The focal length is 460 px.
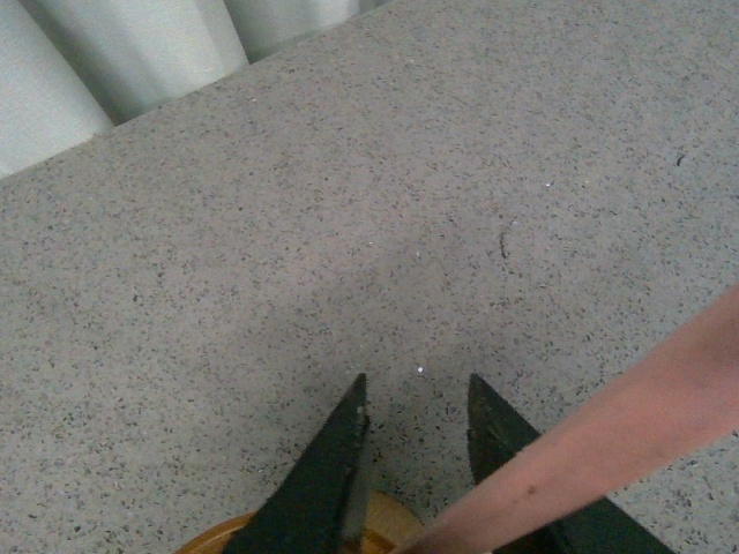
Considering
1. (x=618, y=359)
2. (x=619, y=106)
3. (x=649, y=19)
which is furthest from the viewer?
(x=649, y=19)

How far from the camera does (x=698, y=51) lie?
0.310 meters

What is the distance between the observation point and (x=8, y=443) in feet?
0.768

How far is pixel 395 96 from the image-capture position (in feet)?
1.020

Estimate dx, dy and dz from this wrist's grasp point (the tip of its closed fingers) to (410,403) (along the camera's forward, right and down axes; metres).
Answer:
(0.130, 0.013, 0.038)

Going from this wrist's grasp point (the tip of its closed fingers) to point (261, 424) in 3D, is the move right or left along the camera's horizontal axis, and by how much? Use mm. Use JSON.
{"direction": "left", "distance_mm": 62}

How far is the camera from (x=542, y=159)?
282 millimetres

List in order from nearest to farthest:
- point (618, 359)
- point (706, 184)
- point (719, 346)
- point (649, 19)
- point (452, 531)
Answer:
point (719, 346), point (452, 531), point (618, 359), point (706, 184), point (649, 19)

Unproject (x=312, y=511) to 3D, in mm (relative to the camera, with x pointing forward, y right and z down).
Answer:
(62, -8, 31)

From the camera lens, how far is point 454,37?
0.330 m

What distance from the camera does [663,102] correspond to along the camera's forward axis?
29.4 cm

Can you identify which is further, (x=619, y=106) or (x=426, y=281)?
(x=619, y=106)

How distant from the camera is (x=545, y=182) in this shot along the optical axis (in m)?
0.276

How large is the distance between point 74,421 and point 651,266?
0.319 meters

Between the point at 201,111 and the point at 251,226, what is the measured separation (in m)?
0.105

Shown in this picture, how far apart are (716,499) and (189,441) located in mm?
247

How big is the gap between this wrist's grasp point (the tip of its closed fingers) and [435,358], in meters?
0.141

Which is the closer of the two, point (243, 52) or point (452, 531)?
point (452, 531)

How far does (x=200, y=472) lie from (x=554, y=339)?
19.0cm

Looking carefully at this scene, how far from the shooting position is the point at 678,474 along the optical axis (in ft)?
0.686

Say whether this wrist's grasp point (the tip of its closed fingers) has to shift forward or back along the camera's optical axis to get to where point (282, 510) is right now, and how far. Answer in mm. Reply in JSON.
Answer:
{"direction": "back", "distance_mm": 39}

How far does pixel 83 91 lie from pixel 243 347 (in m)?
0.215

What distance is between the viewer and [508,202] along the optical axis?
272mm

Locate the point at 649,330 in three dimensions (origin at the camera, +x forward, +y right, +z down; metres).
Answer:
(0.236, 0.145, 0.025)

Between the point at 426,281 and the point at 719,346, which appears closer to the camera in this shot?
the point at 719,346

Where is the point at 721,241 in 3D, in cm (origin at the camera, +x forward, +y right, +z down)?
(25.3, 19.5, -2.3)

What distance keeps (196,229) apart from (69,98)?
5.05 inches
